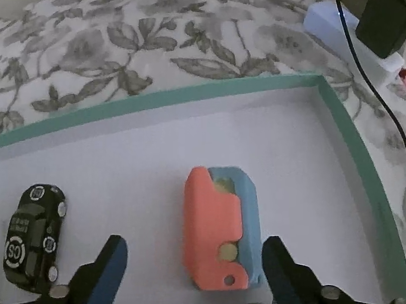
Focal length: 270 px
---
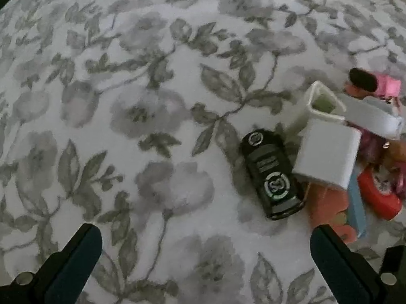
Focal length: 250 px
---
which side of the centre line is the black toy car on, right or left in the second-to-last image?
Left
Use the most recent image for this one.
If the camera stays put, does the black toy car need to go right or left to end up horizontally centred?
Left
